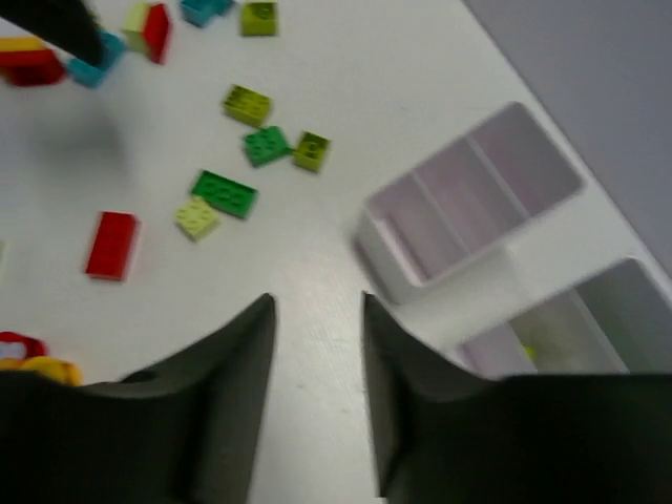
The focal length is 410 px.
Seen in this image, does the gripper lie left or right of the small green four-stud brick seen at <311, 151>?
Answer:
right
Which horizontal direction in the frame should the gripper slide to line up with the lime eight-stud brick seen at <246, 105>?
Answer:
left
